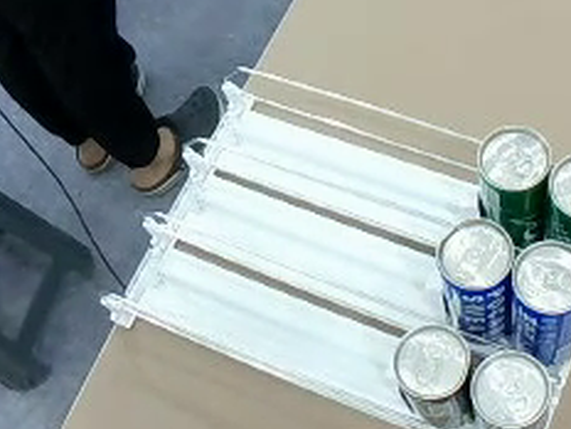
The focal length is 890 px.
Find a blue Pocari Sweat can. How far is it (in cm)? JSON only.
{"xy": [478, 252], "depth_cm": 58.5}
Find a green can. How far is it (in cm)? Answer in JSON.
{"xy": [510, 156], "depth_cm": 61.4}
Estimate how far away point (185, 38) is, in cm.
207.6
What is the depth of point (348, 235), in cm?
75.5
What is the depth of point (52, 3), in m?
1.277
